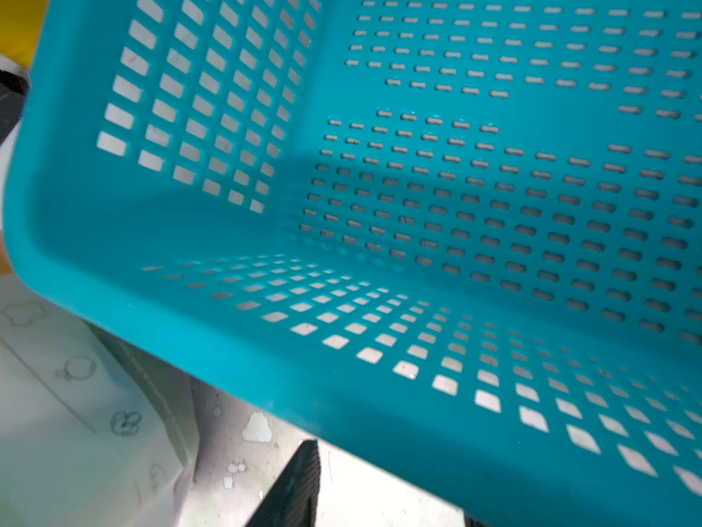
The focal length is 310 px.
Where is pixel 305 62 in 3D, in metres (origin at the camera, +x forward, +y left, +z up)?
(0.191, 0.025, 0.109)

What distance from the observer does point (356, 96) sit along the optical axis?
0.184m

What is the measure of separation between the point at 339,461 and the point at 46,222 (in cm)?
16.2

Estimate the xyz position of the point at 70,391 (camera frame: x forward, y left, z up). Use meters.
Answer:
(0.122, 0.100, -0.043)

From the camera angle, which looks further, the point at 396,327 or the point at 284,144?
the point at 284,144

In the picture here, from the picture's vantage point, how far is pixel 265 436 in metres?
0.193

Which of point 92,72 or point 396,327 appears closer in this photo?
point 396,327

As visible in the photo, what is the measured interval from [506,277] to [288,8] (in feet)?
0.570

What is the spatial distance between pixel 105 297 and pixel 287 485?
0.071 meters

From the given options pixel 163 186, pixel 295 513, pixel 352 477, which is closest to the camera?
pixel 295 513

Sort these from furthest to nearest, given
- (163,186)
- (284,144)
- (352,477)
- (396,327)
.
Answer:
1. (284,144)
2. (352,477)
3. (163,186)
4. (396,327)

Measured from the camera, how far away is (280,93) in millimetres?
185

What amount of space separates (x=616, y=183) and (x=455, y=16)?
0.379 feet

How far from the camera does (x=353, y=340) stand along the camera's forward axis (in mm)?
87

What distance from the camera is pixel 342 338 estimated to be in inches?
3.45

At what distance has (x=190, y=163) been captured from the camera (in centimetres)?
15.4

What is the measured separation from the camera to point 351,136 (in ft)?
0.598

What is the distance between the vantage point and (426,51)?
0.171 meters

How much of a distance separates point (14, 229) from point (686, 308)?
25.0cm

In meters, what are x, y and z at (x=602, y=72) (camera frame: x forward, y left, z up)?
(0.136, -0.117, 0.083)

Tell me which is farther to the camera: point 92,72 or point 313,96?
point 313,96

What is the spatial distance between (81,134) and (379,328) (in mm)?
124

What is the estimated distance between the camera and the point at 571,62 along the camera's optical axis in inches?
5.54
